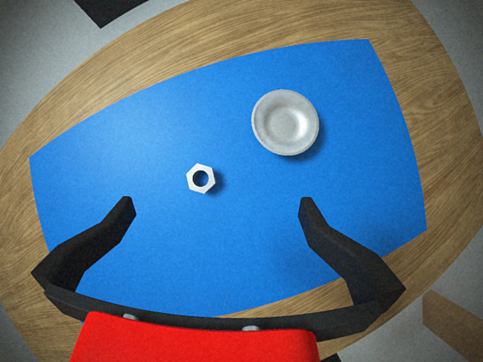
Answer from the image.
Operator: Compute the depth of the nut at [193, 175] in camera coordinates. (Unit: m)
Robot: 0.254 meters
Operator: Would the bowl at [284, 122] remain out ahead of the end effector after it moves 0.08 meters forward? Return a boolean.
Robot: True
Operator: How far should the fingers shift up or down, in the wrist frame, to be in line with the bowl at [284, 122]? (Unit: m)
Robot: 0.006 meters up
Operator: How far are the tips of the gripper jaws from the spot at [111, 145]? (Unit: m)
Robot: 0.243 meters
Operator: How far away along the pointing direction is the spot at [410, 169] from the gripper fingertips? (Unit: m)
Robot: 0.149 meters
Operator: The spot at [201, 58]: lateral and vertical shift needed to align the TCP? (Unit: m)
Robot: 0.041 meters to the left; 0.093 meters up
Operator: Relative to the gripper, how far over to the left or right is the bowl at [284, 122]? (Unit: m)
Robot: 0.073 meters to the right
